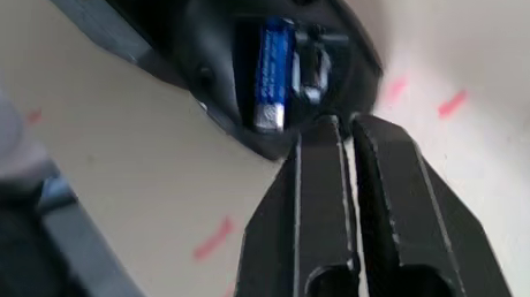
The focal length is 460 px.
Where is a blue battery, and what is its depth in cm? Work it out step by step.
Pixel: (278, 32)
Edge pixels: (267, 130), (279, 18)
Size in the image = sqrt((279 - 267)**2 + (130 - 18)**2) = 113 px
Real size ~ 3.9 cm
Distance from the camera = focal length * real size / size in the image = 460 * 3.9 / 113 = 15.9 cm
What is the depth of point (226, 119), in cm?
16.3
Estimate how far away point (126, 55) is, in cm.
16.2
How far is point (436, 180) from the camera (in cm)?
7.1
